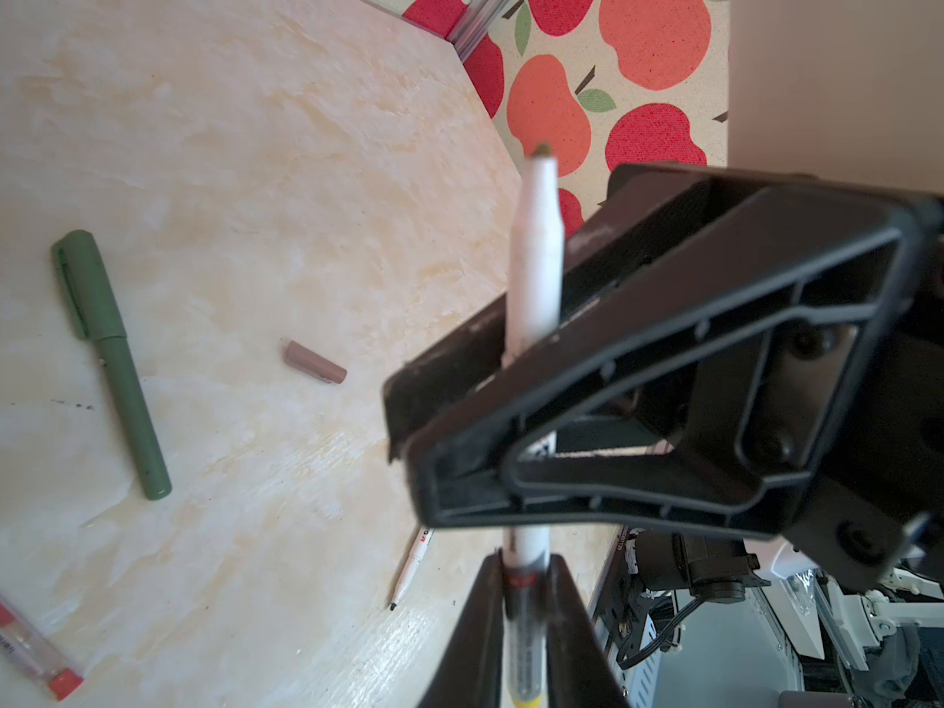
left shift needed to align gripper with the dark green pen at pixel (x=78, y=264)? Yes.
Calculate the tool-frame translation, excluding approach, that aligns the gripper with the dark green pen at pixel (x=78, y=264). 229 millimeters to the left; 32 millimeters up.
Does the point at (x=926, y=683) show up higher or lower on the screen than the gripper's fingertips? Lower.
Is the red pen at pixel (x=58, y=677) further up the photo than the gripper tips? No.
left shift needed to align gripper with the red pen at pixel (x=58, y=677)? Yes.
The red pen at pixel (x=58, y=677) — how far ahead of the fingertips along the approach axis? 23 millimeters.
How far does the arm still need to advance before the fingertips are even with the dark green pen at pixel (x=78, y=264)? 137 millimeters.
